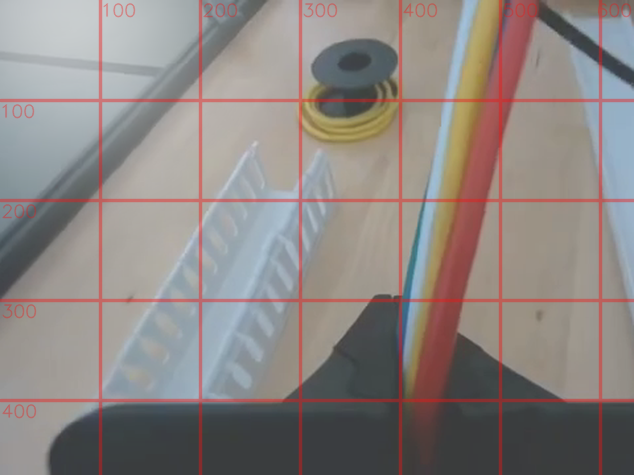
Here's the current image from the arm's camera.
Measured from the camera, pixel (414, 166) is twenty-seven centimetres away.
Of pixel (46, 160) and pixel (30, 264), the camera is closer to pixel (30, 264).
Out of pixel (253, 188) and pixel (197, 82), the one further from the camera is pixel (197, 82).
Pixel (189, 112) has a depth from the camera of thirty-five centimetres.
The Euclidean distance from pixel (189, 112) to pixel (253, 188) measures twelve centimetres.
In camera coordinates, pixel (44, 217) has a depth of thirty centimetres.
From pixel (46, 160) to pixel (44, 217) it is one hundred fifty-two centimetres.
